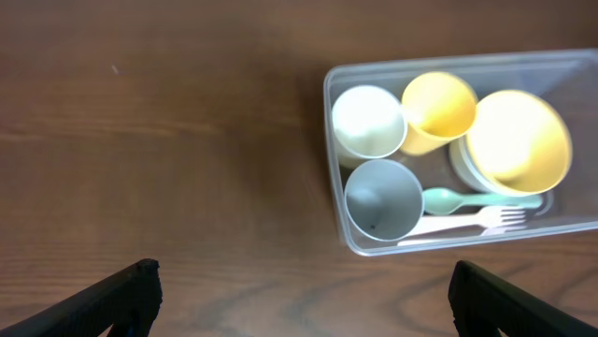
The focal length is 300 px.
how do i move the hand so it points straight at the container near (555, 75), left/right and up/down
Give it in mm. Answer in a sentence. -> You'd go 294 mm right and 16 mm up.
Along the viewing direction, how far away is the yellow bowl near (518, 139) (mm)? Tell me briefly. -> Roughly 363 mm.
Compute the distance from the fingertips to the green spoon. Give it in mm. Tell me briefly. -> 325 mm from the fingertips.
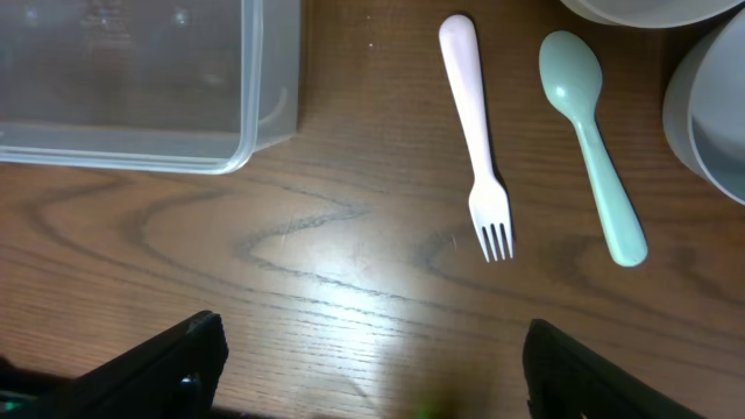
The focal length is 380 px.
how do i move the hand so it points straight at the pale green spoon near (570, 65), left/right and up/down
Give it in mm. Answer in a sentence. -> You'd go 120 mm right and 55 mm up.
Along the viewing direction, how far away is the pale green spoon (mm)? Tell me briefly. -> Roughly 226 mm.
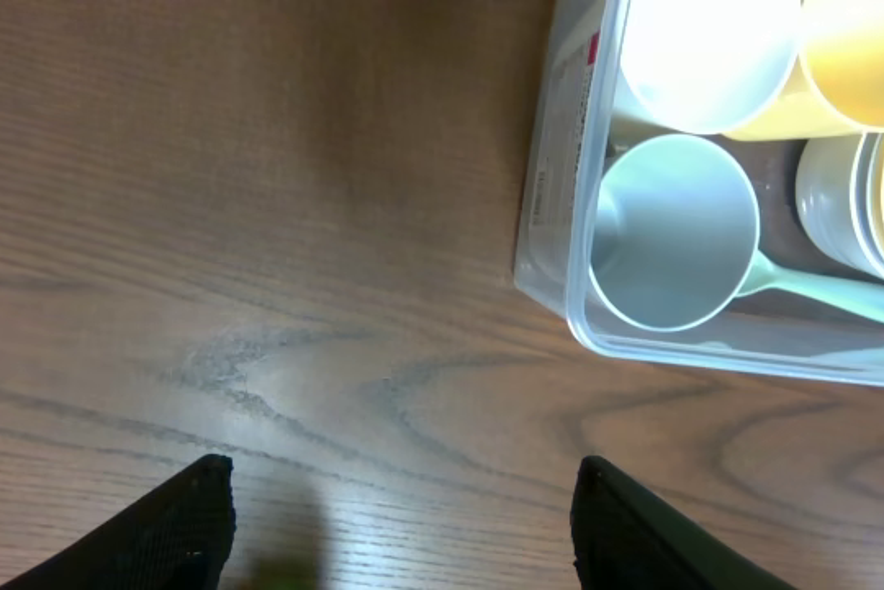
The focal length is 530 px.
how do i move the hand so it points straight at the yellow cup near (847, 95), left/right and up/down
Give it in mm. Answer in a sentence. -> You'd go 194 mm right and 50 mm up.
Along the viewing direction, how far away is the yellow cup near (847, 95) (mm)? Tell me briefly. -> Roughly 225 mm.
